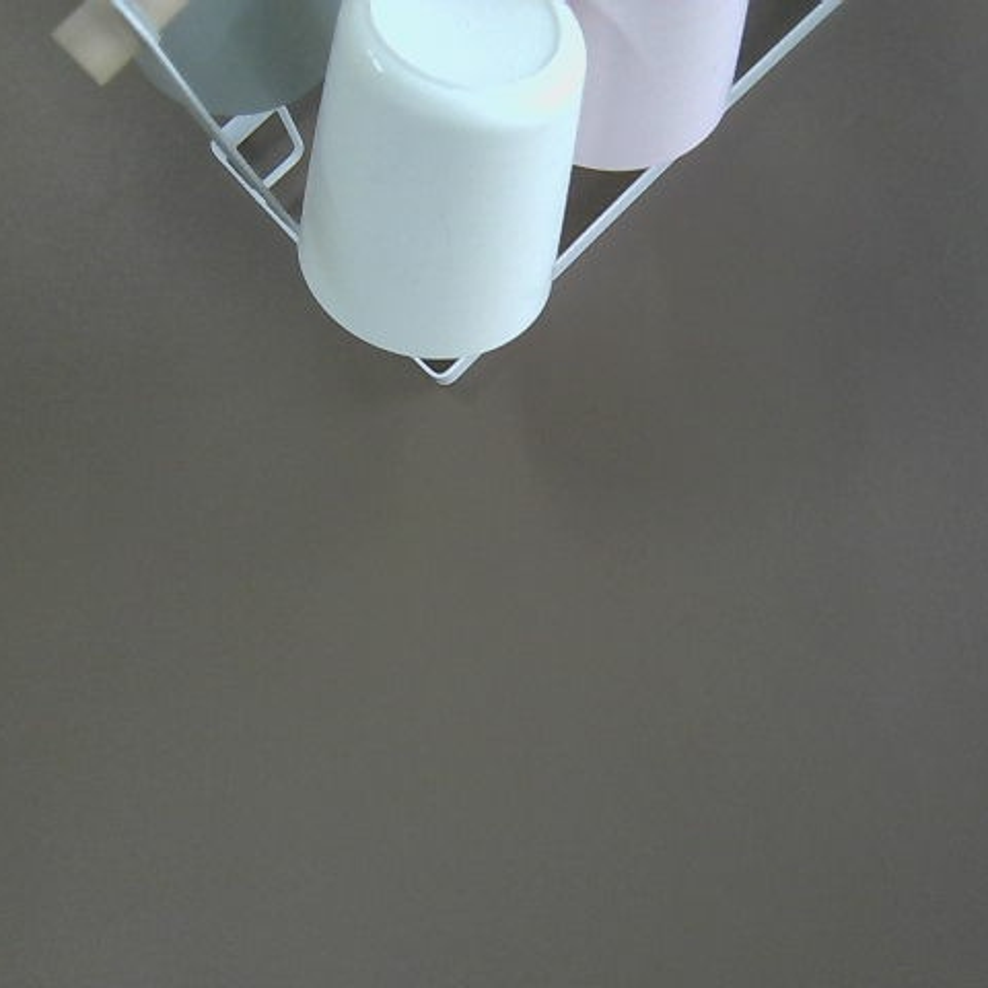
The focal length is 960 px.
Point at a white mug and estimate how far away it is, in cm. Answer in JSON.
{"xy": [447, 118], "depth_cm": 19.3}
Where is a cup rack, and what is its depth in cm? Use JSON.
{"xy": [593, 225], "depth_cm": 34.9}
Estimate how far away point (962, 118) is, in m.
0.354
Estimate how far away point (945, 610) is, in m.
0.342
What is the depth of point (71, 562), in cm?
36.2
